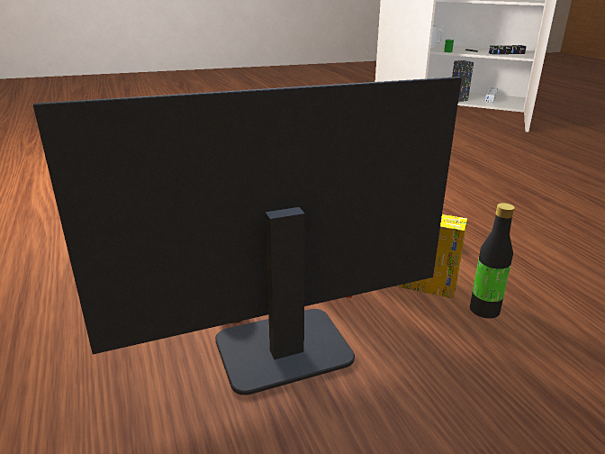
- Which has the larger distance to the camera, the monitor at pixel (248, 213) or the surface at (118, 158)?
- The monitor at pixel (248, 213)
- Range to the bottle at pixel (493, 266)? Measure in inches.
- About 36.6 inches
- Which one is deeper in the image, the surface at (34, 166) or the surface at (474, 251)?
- The surface at (34, 166)
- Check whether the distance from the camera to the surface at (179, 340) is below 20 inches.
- No
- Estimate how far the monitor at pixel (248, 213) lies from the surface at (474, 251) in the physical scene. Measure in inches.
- About 27.2 inches
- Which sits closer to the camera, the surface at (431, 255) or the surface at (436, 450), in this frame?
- The surface at (436, 450)
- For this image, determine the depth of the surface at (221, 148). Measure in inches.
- About 27.5 inches
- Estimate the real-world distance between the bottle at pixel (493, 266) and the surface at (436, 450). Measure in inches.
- About 14.6 inches
